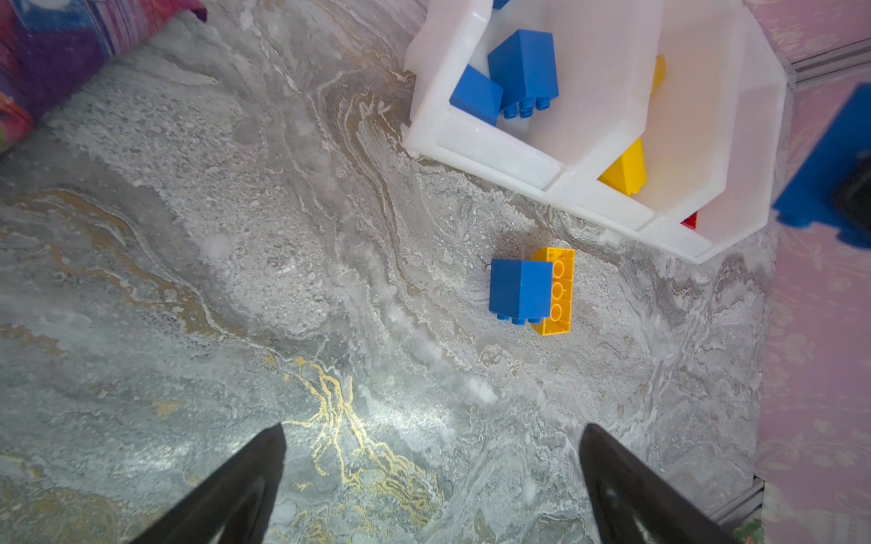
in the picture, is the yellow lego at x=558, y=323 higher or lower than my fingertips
In the picture, the yellow lego at x=558, y=323 appears higher than the fingertips.

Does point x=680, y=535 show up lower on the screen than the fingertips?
Yes.

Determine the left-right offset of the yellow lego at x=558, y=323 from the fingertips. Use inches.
Something like 4.0in to the right.

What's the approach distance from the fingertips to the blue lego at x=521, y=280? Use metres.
About 0.121m, forward only.

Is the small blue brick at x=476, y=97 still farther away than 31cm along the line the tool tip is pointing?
No.

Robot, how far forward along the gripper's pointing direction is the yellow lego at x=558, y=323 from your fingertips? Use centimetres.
The yellow lego at x=558, y=323 is 14.0cm ahead.

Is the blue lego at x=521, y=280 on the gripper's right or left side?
Right, judging by the image.

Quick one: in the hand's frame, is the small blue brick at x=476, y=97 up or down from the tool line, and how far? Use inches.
Shift 3.6in up.

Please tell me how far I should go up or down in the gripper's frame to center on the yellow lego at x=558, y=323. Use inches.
The gripper should go 2.5in down.

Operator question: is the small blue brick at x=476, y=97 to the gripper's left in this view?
No.

